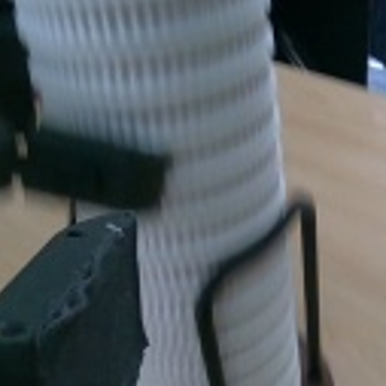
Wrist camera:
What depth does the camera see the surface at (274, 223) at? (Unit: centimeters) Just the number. 22.9
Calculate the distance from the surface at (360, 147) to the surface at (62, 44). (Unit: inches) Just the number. 14.4
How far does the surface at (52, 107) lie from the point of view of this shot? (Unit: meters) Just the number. 0.207
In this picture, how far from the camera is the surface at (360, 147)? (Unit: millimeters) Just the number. 517
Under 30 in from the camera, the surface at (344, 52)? No.
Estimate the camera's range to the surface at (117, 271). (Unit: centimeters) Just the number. 9.3
